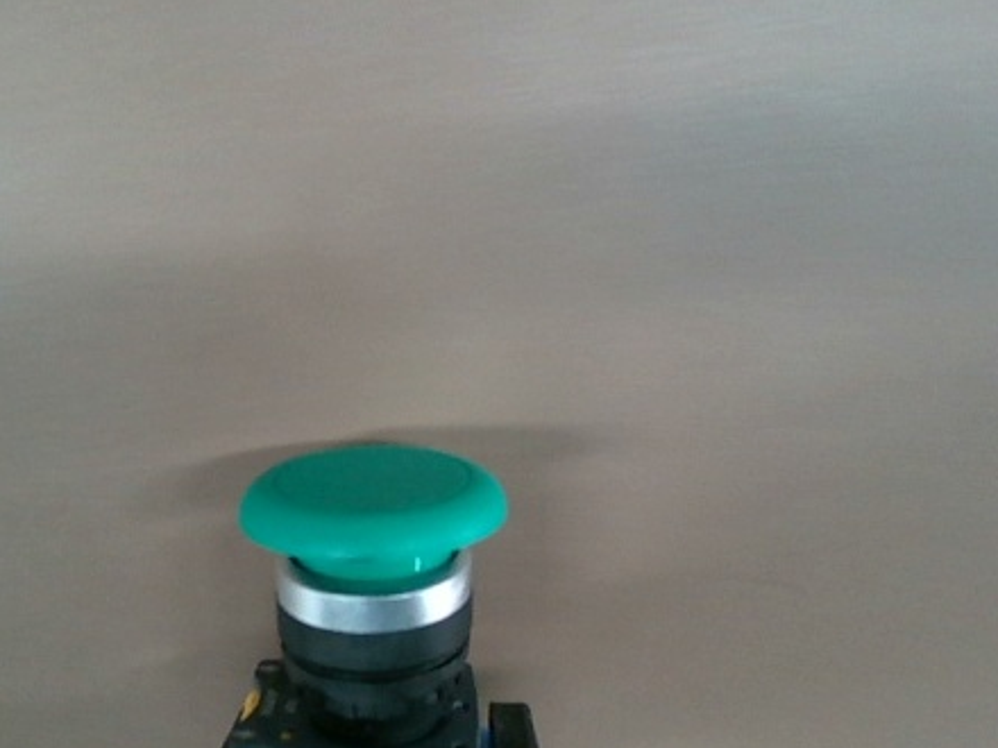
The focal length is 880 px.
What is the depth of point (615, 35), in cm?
14.2
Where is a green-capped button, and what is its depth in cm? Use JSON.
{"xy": [370, 515], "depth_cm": 12.2}
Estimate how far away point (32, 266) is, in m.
0.142
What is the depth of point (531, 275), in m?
0.151
